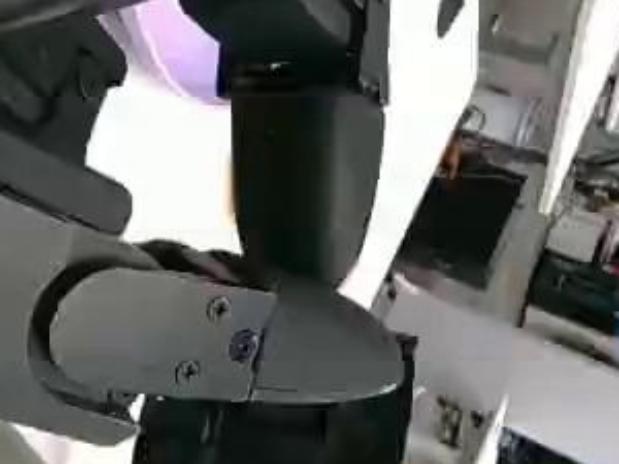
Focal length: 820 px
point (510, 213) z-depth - 2704 millimetres.
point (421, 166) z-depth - 805 millimetres.
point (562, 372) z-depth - 3121 millimetres.
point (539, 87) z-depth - 1404 millimetres.
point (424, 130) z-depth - 773 millimetres.
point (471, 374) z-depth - 3224 millimetres.
